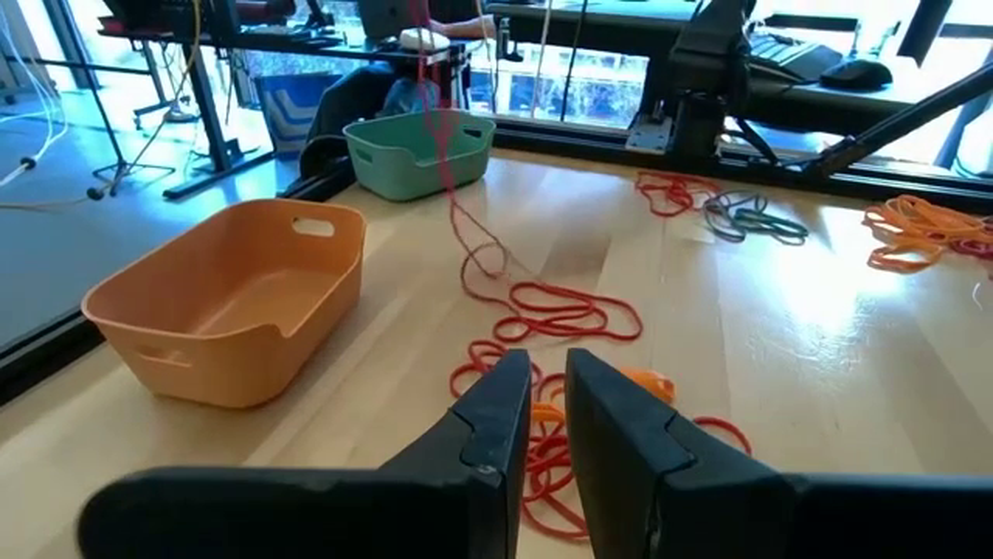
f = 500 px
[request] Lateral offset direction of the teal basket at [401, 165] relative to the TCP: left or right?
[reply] left
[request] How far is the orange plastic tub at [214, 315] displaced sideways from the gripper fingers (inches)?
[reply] 7.9 inches to the left.
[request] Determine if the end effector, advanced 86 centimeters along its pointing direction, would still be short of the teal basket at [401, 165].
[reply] Nope
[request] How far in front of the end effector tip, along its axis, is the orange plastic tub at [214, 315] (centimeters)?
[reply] Approximately 20.8 centimeters.
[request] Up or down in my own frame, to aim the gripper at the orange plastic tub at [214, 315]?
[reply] Down.
